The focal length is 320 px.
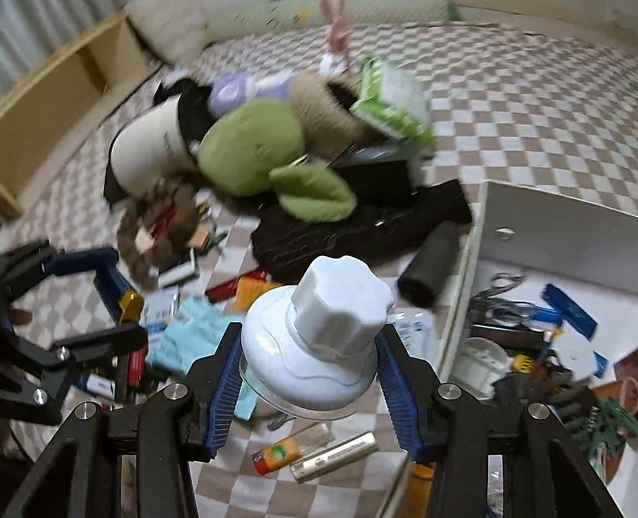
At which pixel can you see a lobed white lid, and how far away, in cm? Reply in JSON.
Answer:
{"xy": [314, 338], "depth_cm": 9.7}

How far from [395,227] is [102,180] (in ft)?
2.151

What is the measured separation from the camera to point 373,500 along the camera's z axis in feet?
0.721

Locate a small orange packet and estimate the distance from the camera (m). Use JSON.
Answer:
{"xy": [293, 449], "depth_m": 0.256}

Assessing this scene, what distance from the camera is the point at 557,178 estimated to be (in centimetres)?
36.5

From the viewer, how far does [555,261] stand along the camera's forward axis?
0.904 ft

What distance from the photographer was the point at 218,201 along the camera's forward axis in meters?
0.485

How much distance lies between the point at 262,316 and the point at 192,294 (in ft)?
0.912

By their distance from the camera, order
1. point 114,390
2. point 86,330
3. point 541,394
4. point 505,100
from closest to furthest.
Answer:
point 541,394, point 114,390, point 86,330, point 505,100

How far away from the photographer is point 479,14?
2.448 ft

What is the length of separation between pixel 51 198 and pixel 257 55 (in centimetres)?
73.3

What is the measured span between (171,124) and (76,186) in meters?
0.411

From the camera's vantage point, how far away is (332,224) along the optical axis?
366mm

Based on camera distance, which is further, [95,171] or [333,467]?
[95,171]

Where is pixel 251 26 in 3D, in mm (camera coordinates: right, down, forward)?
(-240, -838, 898)

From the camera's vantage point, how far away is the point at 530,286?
294mm

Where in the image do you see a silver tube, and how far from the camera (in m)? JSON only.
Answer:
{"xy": [333, 456], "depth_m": 0.246}

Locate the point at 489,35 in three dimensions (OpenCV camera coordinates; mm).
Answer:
(504, -649, 653)

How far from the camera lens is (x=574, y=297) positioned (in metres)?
0.267

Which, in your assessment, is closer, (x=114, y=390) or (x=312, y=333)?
(x=312, y=333)
